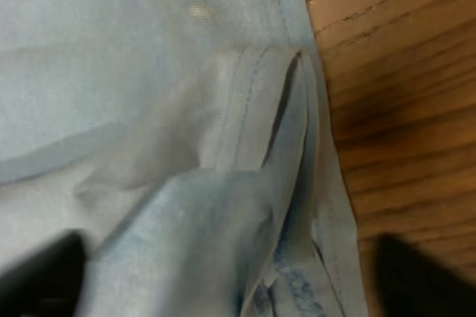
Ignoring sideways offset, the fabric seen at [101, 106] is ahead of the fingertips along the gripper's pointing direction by 0.069 metres.
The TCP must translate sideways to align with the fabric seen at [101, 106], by 0.054 metres to the left.
